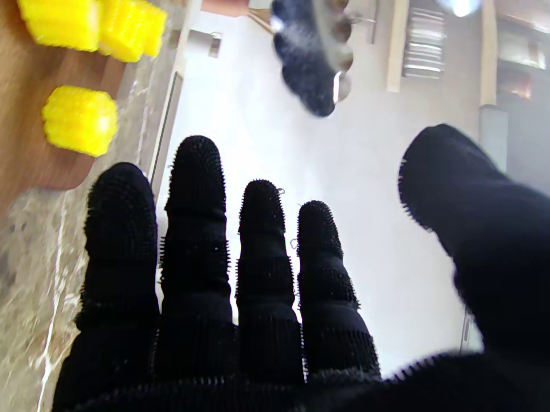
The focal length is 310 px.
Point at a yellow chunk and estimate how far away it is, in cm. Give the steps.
Pixel: (79, 110)
Opposite edges: (71, 149), (87, 90)
Apparent size = √((87 - 71)² + (149 - 90)²) = 61 px
True size ≈ 4.5 cm
Distance = focal length · true size / apparent size = 310 · 4.5 / 61 = 22.9 cm
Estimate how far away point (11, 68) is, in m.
0.181
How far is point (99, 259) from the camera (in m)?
0.080
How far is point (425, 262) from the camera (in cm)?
61.5
